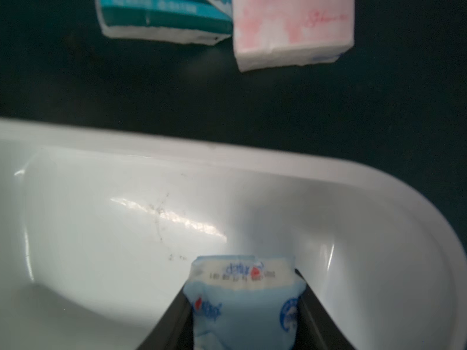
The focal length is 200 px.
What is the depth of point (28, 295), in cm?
14.4
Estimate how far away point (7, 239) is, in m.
0.141
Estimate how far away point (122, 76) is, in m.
0.121
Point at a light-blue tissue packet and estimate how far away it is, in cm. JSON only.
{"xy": [241, 292], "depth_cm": 6.8}
